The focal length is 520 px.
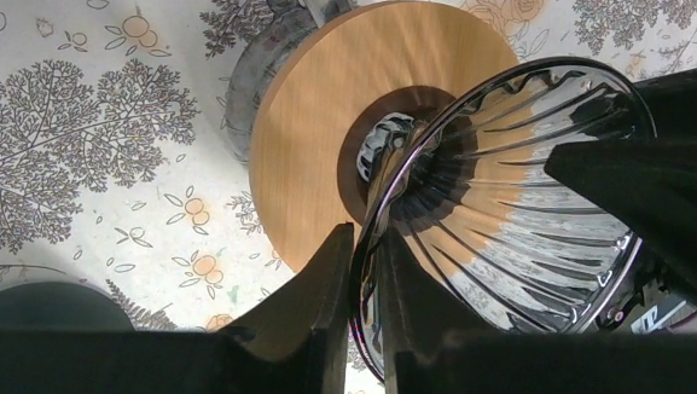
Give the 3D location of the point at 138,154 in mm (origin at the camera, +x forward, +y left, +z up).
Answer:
(264, 105, 22)

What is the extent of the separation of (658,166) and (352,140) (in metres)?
0.10

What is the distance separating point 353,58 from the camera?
17.4 cm

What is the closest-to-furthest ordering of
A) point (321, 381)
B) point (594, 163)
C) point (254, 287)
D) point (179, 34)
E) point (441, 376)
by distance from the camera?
point (441, 376) < point (321, 381) < point (594, 163) < point (179, 34) < point (254, 287)

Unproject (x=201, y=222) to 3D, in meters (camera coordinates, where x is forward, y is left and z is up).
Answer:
(0.290, 0.080, -0.014)

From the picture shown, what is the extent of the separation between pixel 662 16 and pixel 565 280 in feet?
0.95

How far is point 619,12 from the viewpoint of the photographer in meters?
0.35

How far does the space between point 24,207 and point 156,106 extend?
7.7 centimetres

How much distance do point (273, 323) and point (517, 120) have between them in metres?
0.12

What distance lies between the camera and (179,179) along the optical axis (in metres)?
0.28

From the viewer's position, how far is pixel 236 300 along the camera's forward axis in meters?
0.32

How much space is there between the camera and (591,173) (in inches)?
5.72

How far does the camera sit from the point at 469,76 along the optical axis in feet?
0.64

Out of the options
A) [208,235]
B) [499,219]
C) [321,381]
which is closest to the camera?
[321,381]

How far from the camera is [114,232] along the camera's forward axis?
0.897ft

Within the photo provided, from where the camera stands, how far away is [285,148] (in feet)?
0.58

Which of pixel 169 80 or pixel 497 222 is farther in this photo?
pixel 169 80

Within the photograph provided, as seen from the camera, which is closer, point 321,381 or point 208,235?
point 321,381

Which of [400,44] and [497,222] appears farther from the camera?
[497,222]

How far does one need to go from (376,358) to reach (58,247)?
19.3 centimetres

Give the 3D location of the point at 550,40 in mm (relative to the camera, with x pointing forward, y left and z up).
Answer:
(336, -136, 105)

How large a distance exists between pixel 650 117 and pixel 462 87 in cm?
6.8

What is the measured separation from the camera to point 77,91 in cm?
24.3
